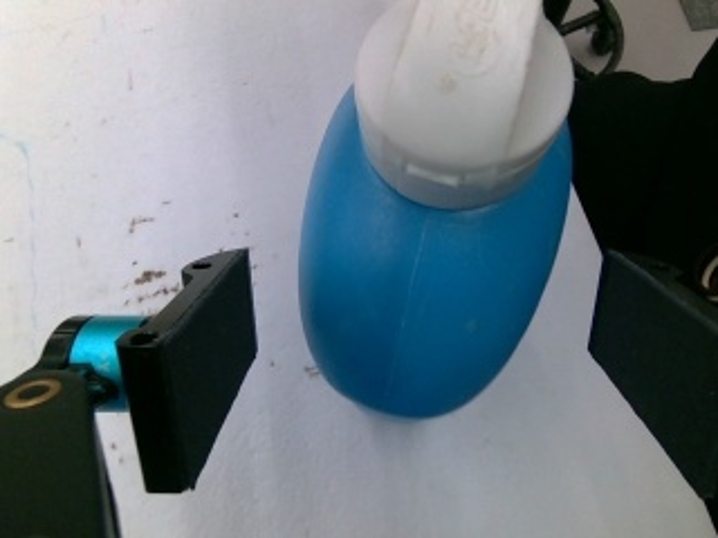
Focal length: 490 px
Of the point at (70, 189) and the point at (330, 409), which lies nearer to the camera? the point at (330, 409)
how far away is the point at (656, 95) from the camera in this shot approx. 0.396 meters
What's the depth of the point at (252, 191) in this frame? approx. 0.279 meters
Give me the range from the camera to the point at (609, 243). approx. 0.384 meters
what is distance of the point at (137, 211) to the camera approx. 0.279 meters
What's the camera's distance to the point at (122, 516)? approx. 0.230 meters
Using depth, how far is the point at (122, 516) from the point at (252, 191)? approx. 0.174 meters
